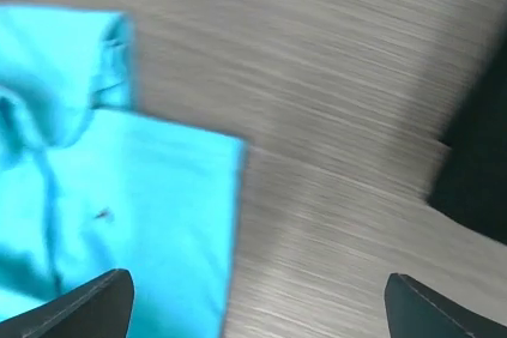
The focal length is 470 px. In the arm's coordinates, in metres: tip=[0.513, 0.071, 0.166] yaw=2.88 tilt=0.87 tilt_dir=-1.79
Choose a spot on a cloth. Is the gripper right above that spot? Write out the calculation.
Cloth: at (26, 185)
Where the gripper would land: (271, 255)
Offset right in the image ≈ -0.153 m
Offset up in the image ≈ 0.044 m
Image right, in the arm's axes = (cos(yaw), sin(yaw)) = (cos(2.88), sin(2.88)) = (-0.966, 0.259)
Image up, in the arm's axes = (-sin(yaw), cos(yaw)) = (-0.259, -0.966)
Move = offset right × image right + offset up × image up = -0.153 × (-0.966, 0.259) + 0.044 × (-0.259, -0.966) = (0.136, -0.082) m
New position = tip + move = (0.513, 0.071) + (0.136, -0.082) = (0.649, -0.011) m
Length of the move = √(0.136² + (-0.082)²) = 0.159 m
Lined up (within 0.02 m)? 0.159 ≥ 0.02, so no
